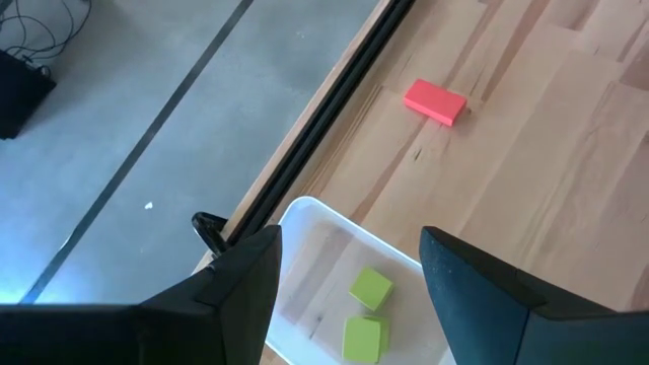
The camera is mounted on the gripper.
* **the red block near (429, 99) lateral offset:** right by 10.0 centimeters
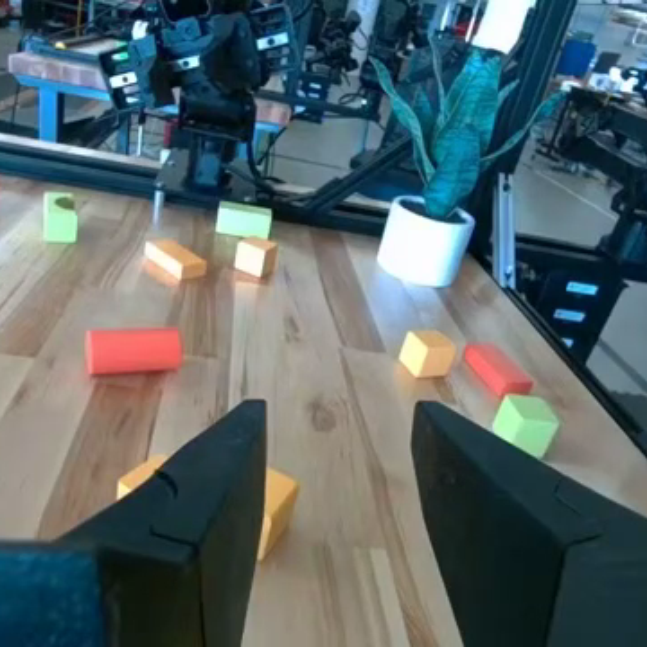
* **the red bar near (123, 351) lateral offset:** left by 12.7 centimeters
